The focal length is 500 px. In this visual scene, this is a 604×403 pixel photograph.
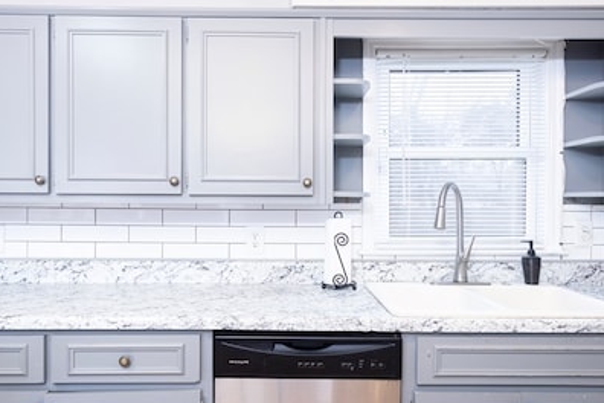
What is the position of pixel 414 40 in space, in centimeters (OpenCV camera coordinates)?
(50, -71, 223)

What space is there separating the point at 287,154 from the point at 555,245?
1.30m

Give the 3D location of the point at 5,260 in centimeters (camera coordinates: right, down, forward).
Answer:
(-128, 25, 211)

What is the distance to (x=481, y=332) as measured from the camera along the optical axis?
1.58 metres

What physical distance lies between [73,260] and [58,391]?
2.29 ft

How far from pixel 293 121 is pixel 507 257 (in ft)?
3.75

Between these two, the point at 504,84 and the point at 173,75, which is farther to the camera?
the point at 504,84

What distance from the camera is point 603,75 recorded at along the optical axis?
2242mm

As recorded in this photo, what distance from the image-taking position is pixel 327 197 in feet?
6.22

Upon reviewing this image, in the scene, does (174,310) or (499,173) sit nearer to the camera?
(174,310)

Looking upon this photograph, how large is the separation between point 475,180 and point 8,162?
193cm

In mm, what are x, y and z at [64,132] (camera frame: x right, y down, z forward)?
(-887, -259, 1840)

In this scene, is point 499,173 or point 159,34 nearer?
point 159,34

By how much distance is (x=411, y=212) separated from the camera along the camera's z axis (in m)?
2.27

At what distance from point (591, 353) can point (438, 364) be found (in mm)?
479

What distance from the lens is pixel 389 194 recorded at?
2.26m

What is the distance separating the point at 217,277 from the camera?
2.15 meters

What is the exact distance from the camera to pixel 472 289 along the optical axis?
2.11 metres

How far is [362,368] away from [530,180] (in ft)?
4.13

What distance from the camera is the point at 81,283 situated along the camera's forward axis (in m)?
2.12

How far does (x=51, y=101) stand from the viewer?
1.84 m
